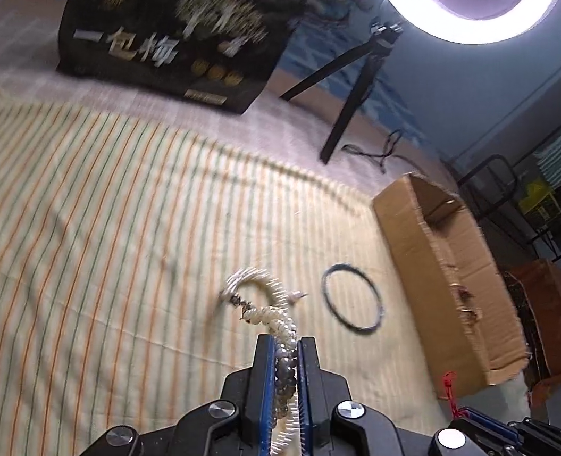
### Is the point at (312, 42) located more distant from the camera compared to the point at (359, 21)?
(A) Yes
(B) No
B

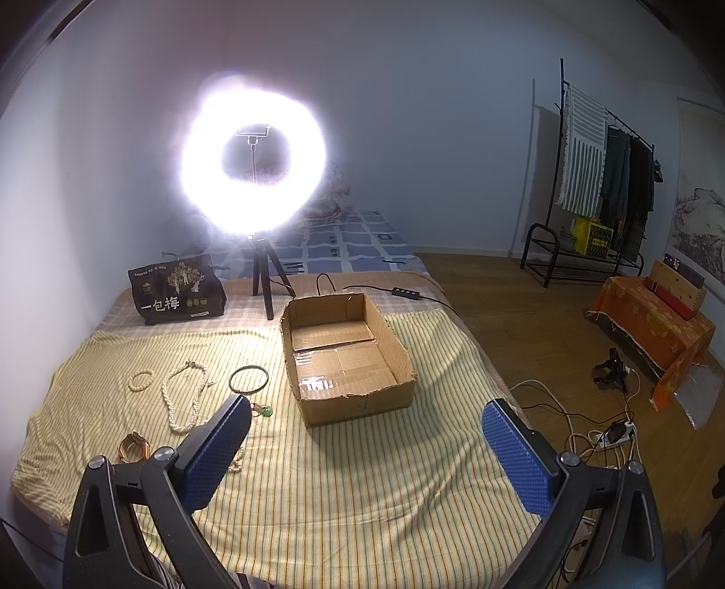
### Is the point at (509, 533) located more distant from the camera compared to the point at (260, 287)?
(A) Yes
(B) No
B

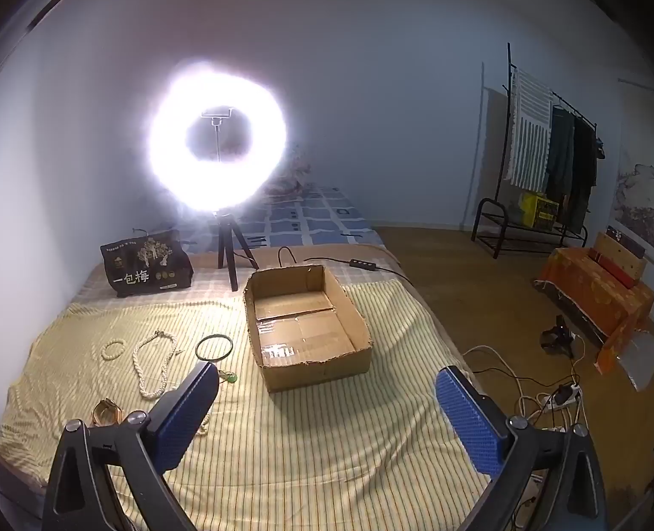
### Is the point at (261, 203) located more distant from the camera compared to the point at (105, 210)?
(A) No
(B) Yes
B

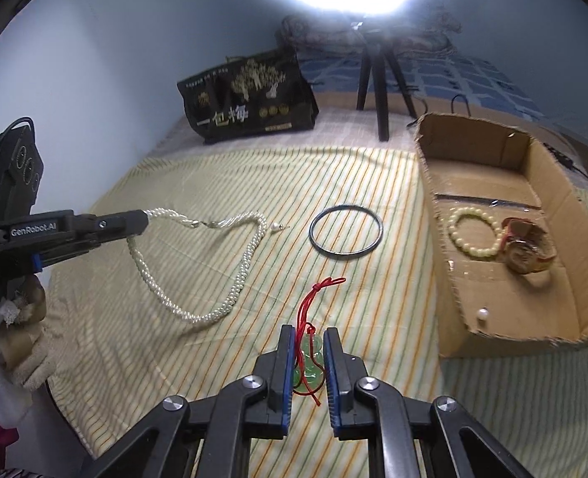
### Is the point at (469, 347) located more distant from the camera compared to the point at (350, 212)?
(A) No
(B) Yes
A

